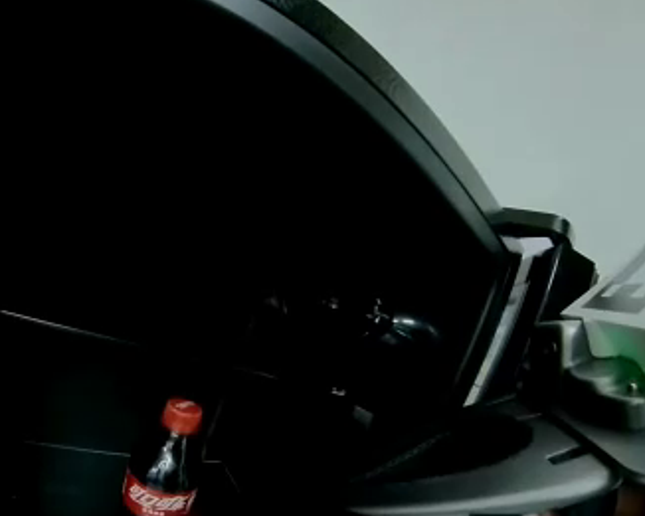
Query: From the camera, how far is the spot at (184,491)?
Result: 16.3 cm
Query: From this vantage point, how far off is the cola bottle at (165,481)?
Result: 15.7 cm
